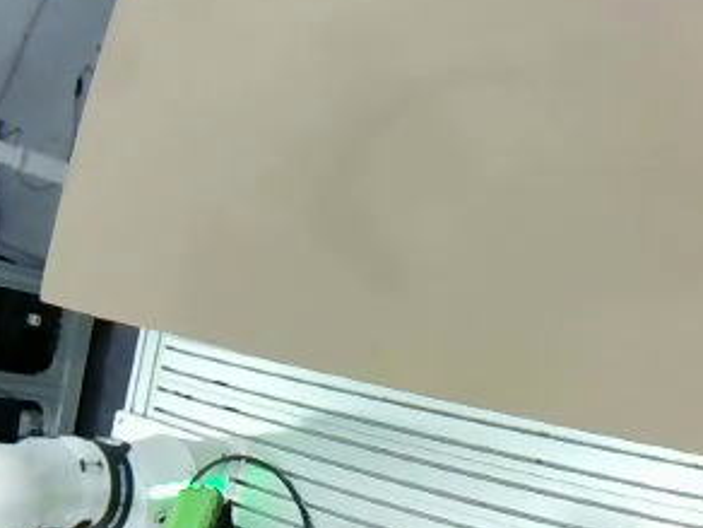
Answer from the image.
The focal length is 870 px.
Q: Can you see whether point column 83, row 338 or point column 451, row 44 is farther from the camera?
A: My answer is point column 83, row 338.
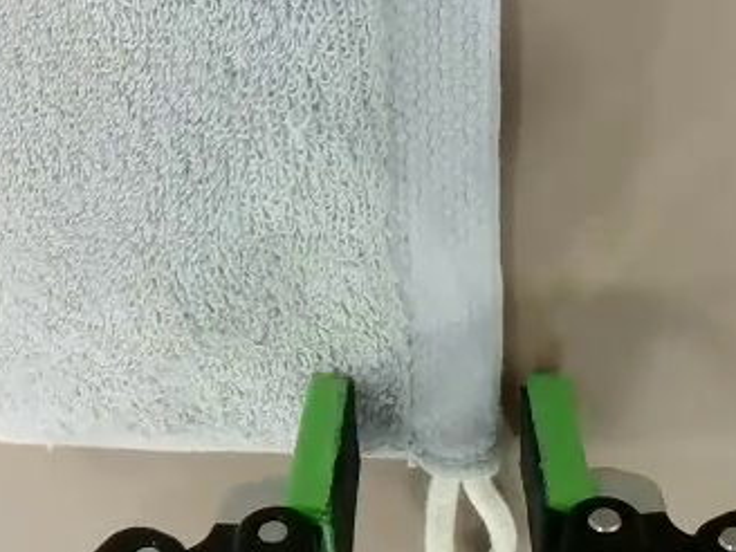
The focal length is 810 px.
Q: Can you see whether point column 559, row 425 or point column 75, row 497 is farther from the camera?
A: My answer is point column 75, row 497.
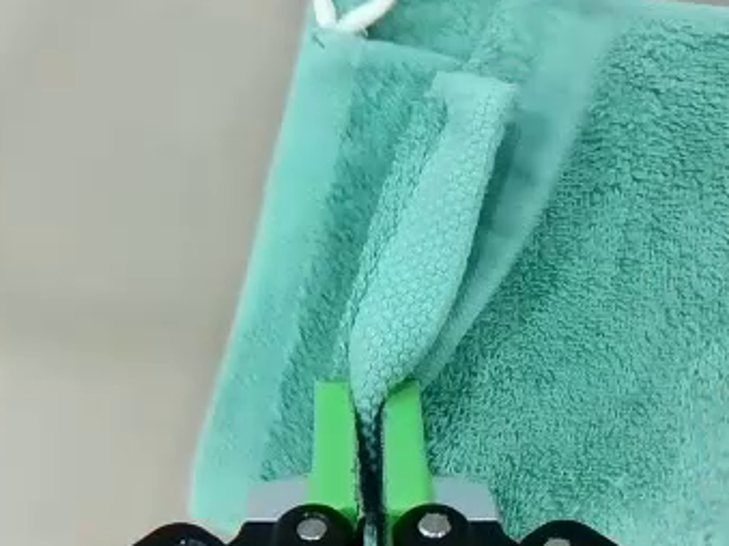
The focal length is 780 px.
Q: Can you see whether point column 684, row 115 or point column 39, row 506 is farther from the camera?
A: My answer is point column 39, row 506.
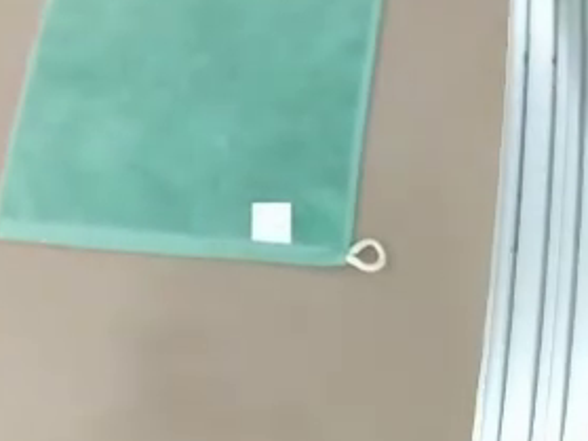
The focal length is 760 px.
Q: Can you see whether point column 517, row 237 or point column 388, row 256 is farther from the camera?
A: My answer is point column 517, row 237.
